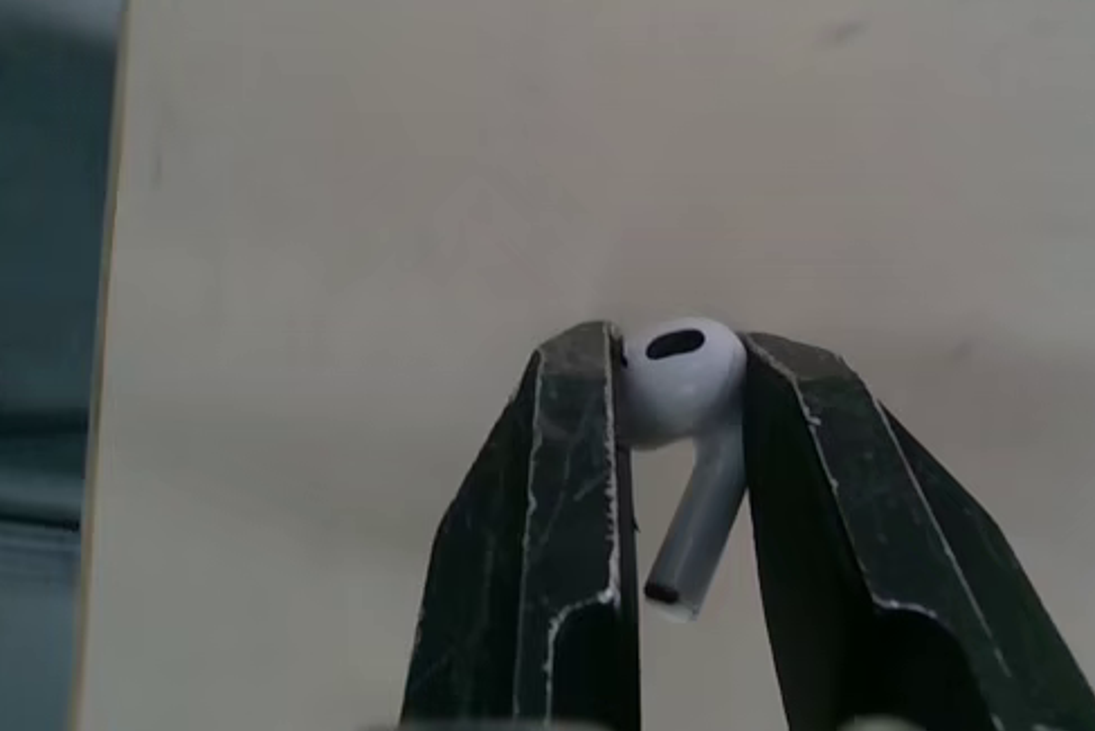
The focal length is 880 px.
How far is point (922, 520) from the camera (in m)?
0.07
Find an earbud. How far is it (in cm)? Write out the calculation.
Position in the image: (682, 363)
Endpoints: (685, 320), (685, 615)
Apparent size = 615 - 320 = 295 px
True size ≈ 3.2 cm
Depth = focal length × true size / apparent size = 880 × 3.2 / 295 = 9.5 cm
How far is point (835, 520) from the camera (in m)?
0.06
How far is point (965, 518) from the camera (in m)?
0.07
